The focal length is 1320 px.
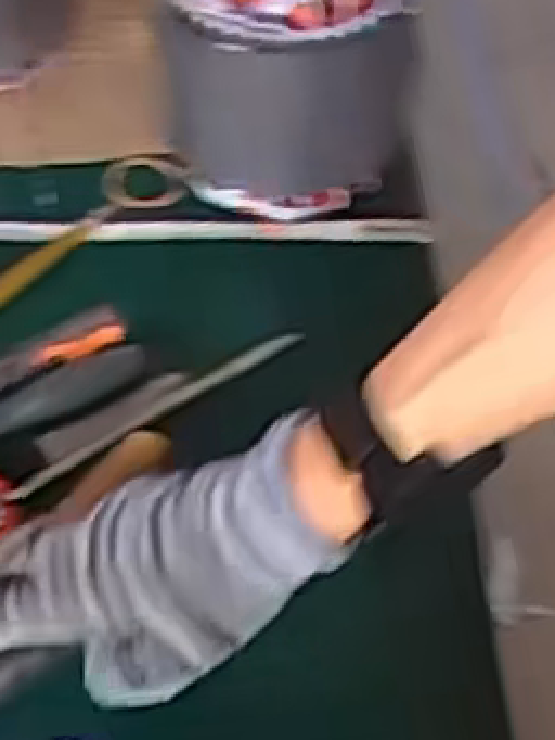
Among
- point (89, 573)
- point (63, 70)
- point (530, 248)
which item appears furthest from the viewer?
point (63, 70)

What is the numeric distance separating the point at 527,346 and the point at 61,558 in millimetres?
198

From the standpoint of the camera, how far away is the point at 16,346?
2.387 ft

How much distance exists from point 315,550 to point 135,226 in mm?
346

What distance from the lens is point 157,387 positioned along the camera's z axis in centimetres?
69.7

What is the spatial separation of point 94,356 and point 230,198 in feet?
0.48

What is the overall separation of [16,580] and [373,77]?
35.7 cm

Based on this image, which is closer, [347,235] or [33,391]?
[33,391]

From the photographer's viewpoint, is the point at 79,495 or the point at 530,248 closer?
the point at 530,248

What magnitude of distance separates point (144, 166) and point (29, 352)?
159mm

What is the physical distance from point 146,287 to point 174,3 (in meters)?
0.16

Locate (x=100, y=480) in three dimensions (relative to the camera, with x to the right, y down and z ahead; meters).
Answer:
(-0.086, 0.053, 0.658)

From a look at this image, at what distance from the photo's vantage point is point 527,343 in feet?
1.51

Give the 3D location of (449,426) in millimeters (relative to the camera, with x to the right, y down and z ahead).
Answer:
(62, 20, 480)

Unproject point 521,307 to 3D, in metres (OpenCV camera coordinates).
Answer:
(0.084, -0.022, 0.453)

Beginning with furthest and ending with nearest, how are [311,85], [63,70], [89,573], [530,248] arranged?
[63,70], [311,85], [89,573], [530,248]

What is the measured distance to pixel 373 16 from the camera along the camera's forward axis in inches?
27.43

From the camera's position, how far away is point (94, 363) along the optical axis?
704 millimetres

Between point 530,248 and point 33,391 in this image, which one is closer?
point 530,248

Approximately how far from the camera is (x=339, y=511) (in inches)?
19.35

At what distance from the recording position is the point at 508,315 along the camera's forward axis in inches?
17.94

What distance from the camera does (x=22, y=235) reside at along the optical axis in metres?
0.79

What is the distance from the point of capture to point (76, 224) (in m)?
0.79
